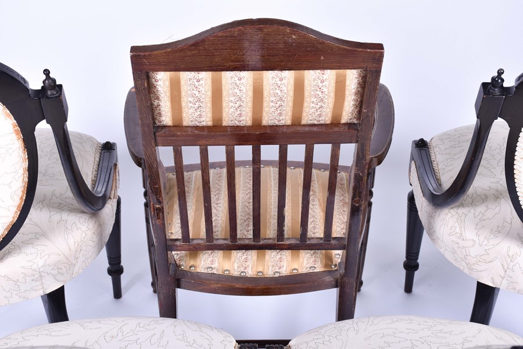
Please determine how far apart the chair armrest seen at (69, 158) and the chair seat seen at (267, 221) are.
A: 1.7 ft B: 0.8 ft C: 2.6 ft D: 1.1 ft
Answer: A
